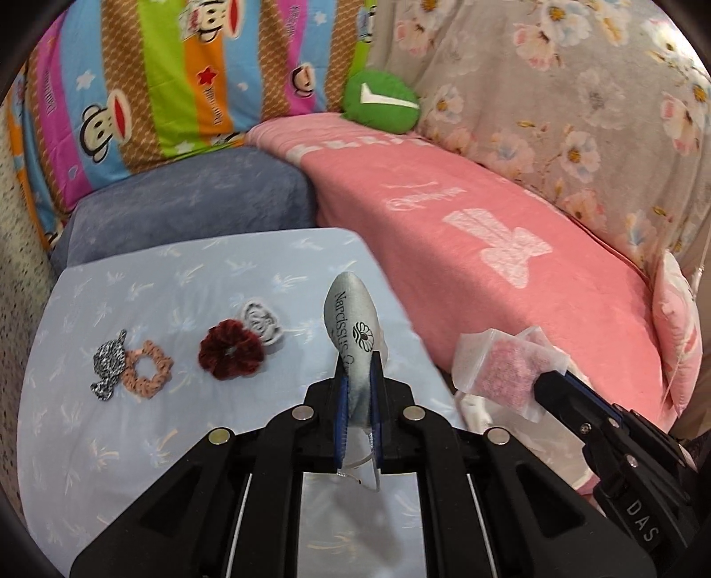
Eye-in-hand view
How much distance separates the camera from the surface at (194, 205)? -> About 0.536 metres.
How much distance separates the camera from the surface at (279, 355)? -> About 0.309 metres.
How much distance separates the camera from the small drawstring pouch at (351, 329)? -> About 0.113 metres.
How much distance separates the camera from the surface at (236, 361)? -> About 0.268 metres.
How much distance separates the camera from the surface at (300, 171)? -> About 0.716 metres.
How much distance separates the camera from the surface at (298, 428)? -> About 0.071 metres.
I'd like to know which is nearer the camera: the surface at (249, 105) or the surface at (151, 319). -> The surface at (151, 319).
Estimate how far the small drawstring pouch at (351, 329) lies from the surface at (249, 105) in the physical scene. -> About 0.999 metres.
